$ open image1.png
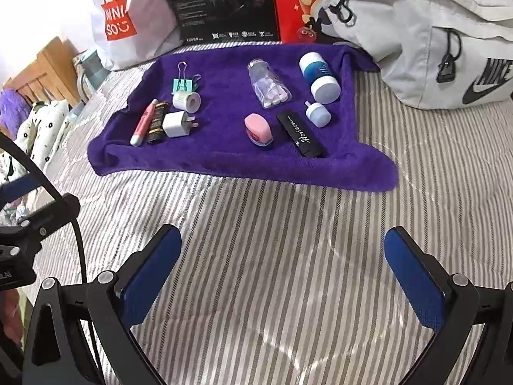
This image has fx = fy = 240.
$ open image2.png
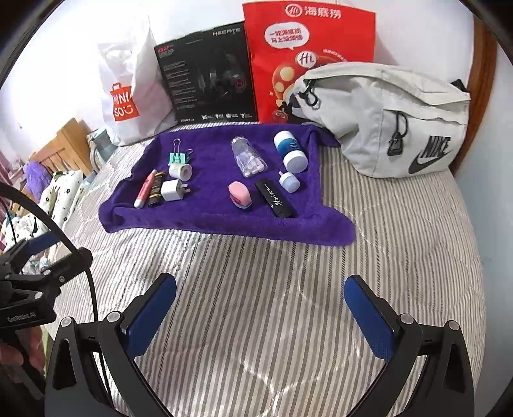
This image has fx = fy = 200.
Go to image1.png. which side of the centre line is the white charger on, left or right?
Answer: left
